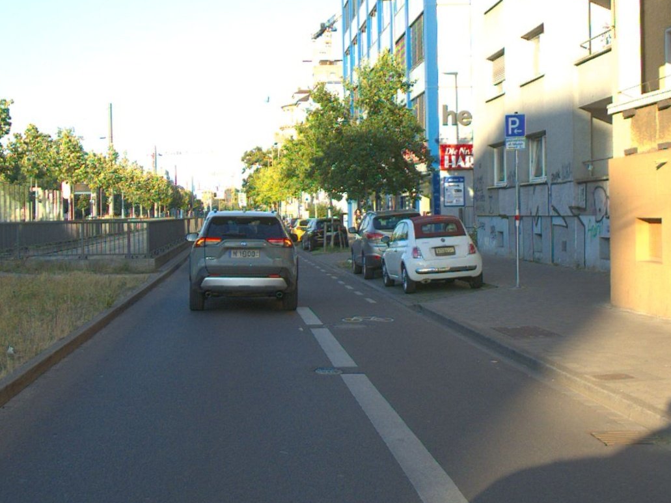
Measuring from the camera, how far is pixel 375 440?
7.31 meters

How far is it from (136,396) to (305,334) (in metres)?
5.12

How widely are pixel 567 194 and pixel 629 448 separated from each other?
2004cm

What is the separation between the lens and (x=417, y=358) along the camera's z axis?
11.6 meters

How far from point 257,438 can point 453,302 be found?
34.6 ft

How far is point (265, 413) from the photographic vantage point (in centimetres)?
836

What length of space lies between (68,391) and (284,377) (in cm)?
207

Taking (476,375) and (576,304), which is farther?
(576,304)

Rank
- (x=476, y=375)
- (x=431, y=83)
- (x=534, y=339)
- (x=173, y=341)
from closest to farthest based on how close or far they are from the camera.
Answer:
(x=476, y=375), (x=534, y=339), (x=173, y=341), (x=431, y=83)

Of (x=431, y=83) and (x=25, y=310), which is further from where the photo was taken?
(x=431, y=83)

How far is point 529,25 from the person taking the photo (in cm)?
2955

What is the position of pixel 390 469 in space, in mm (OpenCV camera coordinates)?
(342, 1290, 6564)

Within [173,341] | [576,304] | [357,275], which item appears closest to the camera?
[173,341]

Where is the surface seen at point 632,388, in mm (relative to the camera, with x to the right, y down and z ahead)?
(2470, 1083, 8814)

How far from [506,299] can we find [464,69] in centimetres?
2780

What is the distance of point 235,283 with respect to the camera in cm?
1681

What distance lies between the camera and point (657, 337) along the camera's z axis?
12.0 metres

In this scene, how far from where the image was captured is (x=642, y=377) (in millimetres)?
9407

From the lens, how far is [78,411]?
27.7ft

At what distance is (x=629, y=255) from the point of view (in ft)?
51.6

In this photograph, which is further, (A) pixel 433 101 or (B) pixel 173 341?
(A) pixel 433 101

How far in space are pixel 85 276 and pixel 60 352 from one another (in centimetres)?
1350

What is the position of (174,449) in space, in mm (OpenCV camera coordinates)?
(-1083, 1260, 7060)
